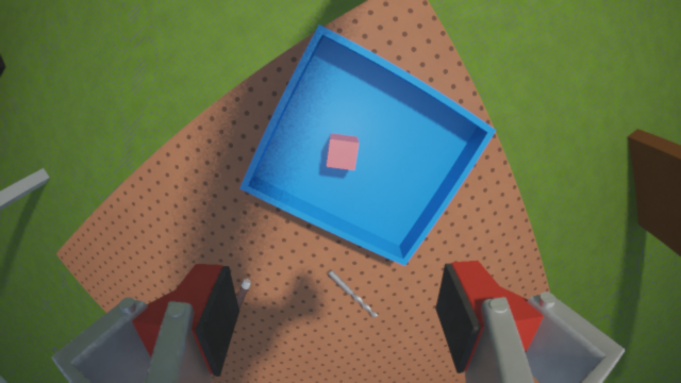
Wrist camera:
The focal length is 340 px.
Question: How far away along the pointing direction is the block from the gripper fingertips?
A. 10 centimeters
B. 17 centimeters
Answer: B.

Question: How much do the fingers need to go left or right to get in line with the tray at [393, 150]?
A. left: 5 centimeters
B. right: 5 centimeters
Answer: B.

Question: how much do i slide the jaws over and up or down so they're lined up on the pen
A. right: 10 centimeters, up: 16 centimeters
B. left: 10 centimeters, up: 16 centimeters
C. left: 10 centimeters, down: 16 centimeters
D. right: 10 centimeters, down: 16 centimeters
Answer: C.

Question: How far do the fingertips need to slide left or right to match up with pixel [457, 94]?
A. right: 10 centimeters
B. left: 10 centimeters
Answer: A.

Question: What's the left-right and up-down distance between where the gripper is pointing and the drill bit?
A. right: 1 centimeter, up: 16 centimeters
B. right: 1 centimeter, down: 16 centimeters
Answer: B.

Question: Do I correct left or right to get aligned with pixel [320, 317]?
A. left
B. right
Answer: A.

